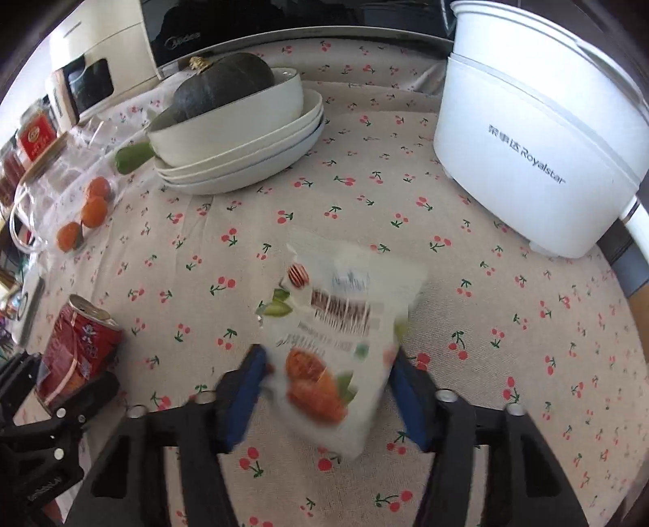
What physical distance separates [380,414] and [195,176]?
199 millimetres

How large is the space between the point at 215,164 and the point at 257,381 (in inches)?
5.83

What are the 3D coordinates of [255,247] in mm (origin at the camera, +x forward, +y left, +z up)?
(164, 48, 25)

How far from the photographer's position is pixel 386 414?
108 millimetres

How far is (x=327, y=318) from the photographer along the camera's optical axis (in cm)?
11.7

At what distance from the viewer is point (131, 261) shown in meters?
0.17

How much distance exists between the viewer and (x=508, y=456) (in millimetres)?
45

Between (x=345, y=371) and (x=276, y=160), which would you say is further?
(x=276, y=160)

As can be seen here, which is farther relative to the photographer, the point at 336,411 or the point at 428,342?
the point at 428,342

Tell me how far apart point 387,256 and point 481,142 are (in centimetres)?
11.7

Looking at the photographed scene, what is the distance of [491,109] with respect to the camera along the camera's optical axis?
11.1 cm

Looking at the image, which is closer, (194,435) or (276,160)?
(194,435)

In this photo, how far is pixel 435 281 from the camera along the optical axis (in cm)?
14.6

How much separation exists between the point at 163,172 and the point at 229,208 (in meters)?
0.07

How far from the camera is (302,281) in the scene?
0.428 ft

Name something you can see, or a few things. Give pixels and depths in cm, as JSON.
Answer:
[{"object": "white pecan snack packet", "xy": [345, 325], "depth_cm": 11.3}]

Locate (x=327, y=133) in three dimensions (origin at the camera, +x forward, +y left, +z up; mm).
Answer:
(237, -1, 165)

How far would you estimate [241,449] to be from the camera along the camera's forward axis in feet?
0.34
